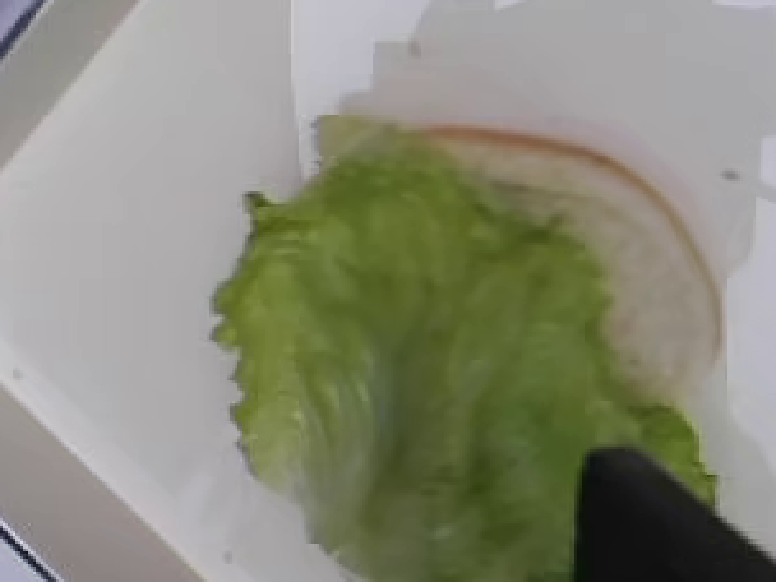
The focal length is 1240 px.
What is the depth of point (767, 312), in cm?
23.5
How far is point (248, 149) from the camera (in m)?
0.26
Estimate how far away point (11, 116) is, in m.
0.26
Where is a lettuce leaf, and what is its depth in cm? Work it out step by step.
Location: (430, 384)
Edges: (288, 496), (591, 257)
Apparent size = sqrt((591 - 288)^2 + (496 - 257)^2) = 386 px
Actual size ≈ 7.3 cm
Depth = focal length * actual size / apparent size = 1240 * 7.3 / 386 = 23.5 cm
